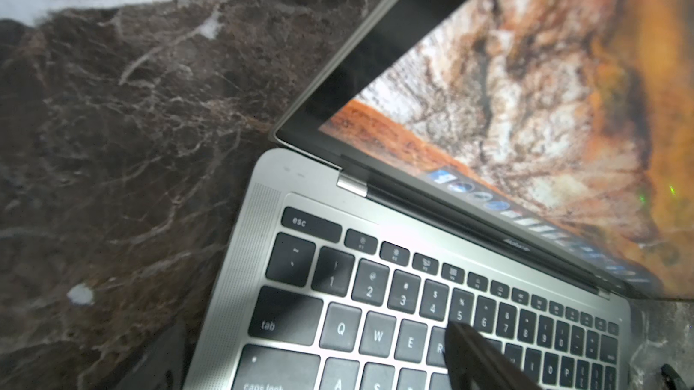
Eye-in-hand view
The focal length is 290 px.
what depth is the keyboard at pixel x=360, y=368 at
Use millimetres. Tell me briefly.
Answer: The depth of the keyboard at pixel x=360, y=368 is 116 mm.
In this camera frame, is the keyboard at pixel x=360, y=368 above or below where the gripper is pointing, i.e. should it move up or down? Tell me briefly.
Answer: In the gripper's camera frame, the direction toward the keyboard at pixel x=360, y=368 is down.
For alignment with the keyboard at pixel x=360, y=368, is a left correction of the hand required?
Answer: Nope.
